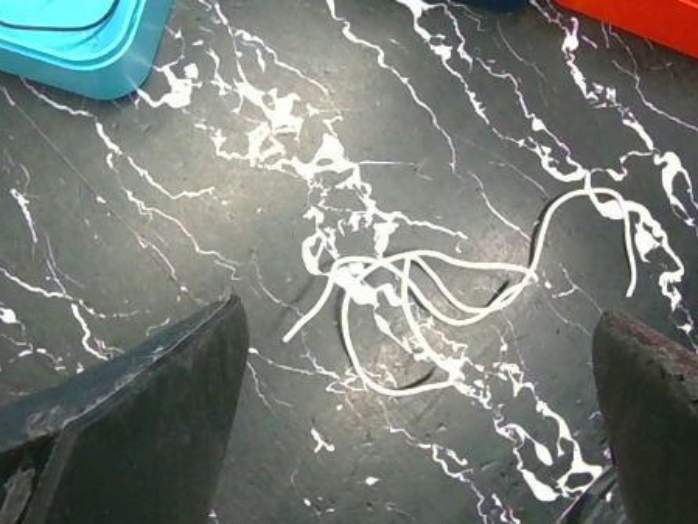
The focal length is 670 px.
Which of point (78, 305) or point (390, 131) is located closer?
point (78, 305)

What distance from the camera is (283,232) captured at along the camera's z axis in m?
0.359

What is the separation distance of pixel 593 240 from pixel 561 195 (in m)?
0.033

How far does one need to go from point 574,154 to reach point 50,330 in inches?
11.62

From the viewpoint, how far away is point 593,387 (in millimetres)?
384

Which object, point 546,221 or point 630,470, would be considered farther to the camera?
point 546,221

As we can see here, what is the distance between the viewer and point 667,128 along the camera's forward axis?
39.4cm

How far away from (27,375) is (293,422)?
12.9cm

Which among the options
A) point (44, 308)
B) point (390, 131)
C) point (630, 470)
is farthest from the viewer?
point (390, 131)

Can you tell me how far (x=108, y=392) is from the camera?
9.5 cm

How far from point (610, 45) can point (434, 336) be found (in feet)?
0.677

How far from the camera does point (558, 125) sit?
0.383 m

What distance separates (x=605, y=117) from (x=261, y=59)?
0.667 feet

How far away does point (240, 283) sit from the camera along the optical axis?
13.99 inches

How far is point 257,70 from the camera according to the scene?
35.8 cm

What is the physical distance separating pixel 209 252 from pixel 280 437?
10.2 centimetres

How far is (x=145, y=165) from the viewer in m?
0.349

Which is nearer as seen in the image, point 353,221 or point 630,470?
point 630,470

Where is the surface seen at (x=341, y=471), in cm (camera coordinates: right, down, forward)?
(-0.3, 11.0, 36.2)

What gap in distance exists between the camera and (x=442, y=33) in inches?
14.70

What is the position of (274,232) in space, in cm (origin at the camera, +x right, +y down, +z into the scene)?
(-3.8, -1.6, 35.8)

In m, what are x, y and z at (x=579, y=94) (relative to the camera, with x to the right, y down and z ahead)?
(0.138, -0.100, 0.385)

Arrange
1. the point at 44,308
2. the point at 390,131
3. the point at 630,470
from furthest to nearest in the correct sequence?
1. the point at 390,131
2. the point at 44,308
3. the point at 630,470
